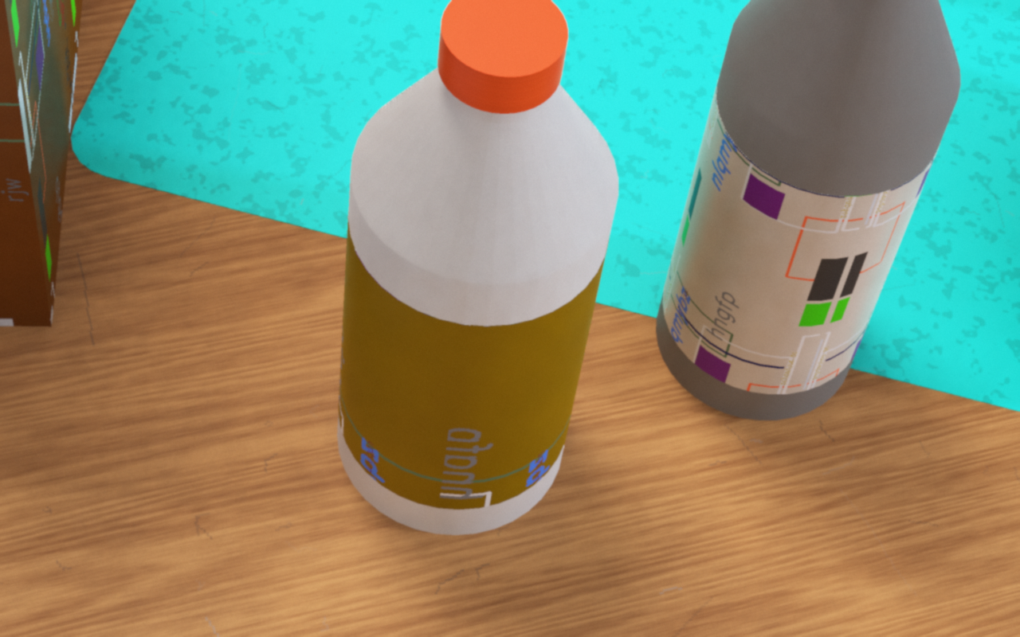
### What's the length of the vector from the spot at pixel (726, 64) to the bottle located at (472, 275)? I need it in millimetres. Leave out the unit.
101

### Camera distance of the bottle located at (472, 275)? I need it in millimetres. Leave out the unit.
520

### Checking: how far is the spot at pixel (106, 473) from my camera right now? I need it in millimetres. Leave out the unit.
624

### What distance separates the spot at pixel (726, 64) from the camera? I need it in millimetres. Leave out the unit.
569

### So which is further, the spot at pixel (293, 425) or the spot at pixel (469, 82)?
spot at pixel (293, 425)

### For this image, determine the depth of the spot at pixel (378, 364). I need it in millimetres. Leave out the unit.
567

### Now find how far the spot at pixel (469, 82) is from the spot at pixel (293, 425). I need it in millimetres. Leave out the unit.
180

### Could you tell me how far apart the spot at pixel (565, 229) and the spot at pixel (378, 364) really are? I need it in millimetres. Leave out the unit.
74

